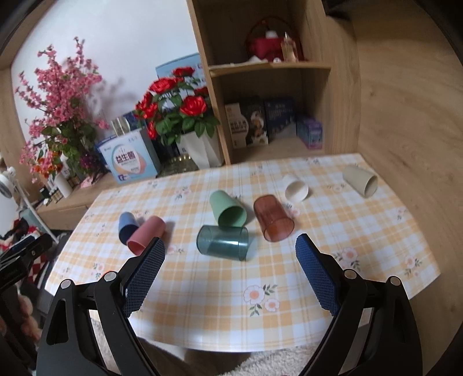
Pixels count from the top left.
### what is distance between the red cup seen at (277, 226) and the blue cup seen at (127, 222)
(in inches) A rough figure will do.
Roughly 14 inches

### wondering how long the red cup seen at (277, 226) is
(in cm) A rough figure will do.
Roughly 10 centimeters

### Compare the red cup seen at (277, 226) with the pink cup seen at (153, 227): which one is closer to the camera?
The red cup

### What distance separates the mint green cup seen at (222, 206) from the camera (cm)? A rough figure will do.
Roughly 39 centimeters

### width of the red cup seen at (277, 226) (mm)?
Roughly 58 millimeters

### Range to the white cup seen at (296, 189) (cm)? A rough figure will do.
Roughly 45 centimeters

